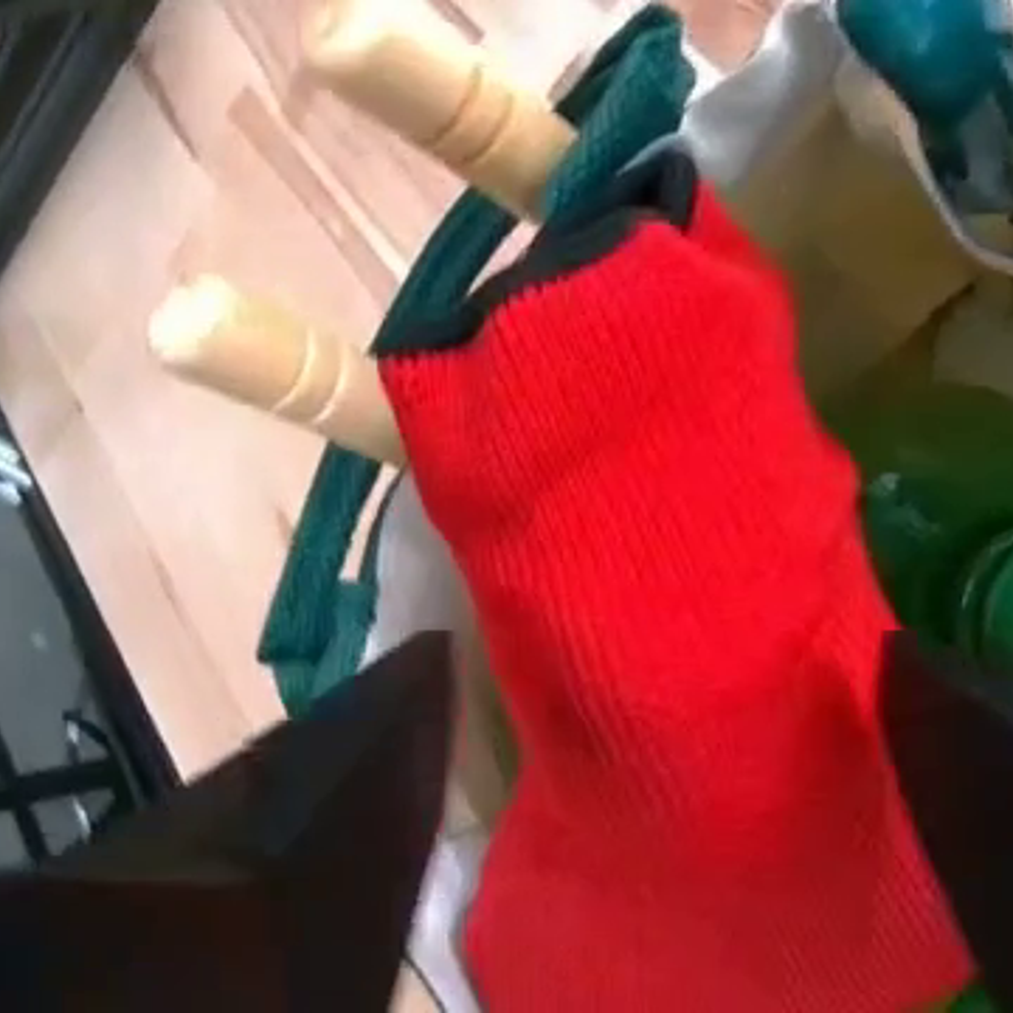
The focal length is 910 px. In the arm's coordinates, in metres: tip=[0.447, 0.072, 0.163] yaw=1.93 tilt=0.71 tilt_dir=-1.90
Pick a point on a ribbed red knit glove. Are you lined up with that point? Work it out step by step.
Ribbed red knit glove: at (662, 564)
Where the gripper would land if lowered vertically: (686, 661)
Gap right in the picture ≈ -0.001 m
Gap up in the picture ≈ 0.011 m
Picture right, in the arm's axes = (cos(yaw), sin(yaw)) = (cos(1.93), sin(1.93)) = (-0.352, 0.936)
Picture up, in the arm's axes = (-sin(yaw), cos(yaw)) = (-0.936, -0.352)
Move = gap right × picture right + gap up × picture up = -0.001 × (-0.352, 0.936) + 0.011 × (-0.936, -0.352) = (-0.010, -0.005) m
Goal = tip + move = (0.447, 0.072) + (-0.010, -0.005) = (0.437, 0.067) m
Length of the move = √((-0.010)² + (-0.005)²) = 0.011 m
Lined up (within 0.02 m)? 0.011 < 0.02, so yes
